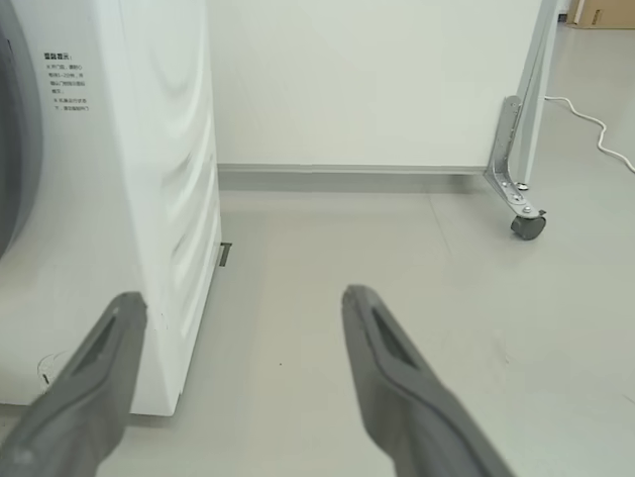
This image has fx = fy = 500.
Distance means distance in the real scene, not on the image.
The Euclidean distance from point column 183, row 103 to point column 324, row 409 measures 16.9in.
The depth of point column 268, row 0 exceeds that of point column 183, row 103 by 13.3in.
The depth at point column 597, row 226 is 43.2in.
The distance between the lens and point column 324, row 409 is 26.3in.
